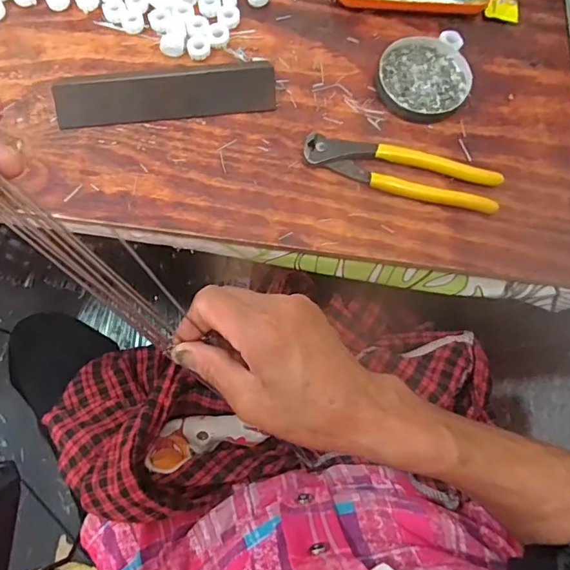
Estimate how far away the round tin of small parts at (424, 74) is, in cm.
44.9
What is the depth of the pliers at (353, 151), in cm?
42.0
